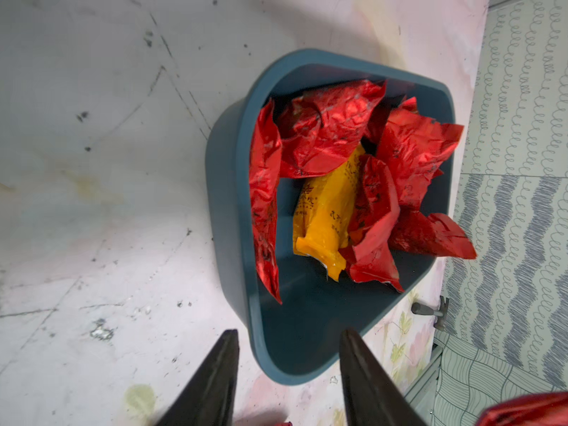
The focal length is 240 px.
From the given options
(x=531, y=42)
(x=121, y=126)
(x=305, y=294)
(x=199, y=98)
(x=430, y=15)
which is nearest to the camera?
(x=121, y=126)

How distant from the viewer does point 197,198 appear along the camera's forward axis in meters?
0.148

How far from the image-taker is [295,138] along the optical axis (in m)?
0.131

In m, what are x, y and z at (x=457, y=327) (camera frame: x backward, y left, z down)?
(-0.552, -0.405, 0.249)

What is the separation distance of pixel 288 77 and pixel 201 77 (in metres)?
0.062

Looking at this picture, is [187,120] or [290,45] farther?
[290,45]

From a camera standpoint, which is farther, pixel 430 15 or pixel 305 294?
pixel 430 15

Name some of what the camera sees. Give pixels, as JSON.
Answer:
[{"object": "teal storage box", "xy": [233, 206]}]

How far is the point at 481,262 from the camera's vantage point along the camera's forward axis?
20.20 inches

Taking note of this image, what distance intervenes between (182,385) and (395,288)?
6.84 inches

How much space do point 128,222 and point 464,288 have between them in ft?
2.175

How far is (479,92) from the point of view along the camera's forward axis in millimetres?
509

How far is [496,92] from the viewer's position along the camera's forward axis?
48.8 cm

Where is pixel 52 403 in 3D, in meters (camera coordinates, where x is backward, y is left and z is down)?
(-0.120, 0.113, 0.087)

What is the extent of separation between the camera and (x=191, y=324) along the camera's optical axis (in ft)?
0.519

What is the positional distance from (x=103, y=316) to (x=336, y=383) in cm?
26.4

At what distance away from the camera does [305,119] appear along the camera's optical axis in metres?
0.133

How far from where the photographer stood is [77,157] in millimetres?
111
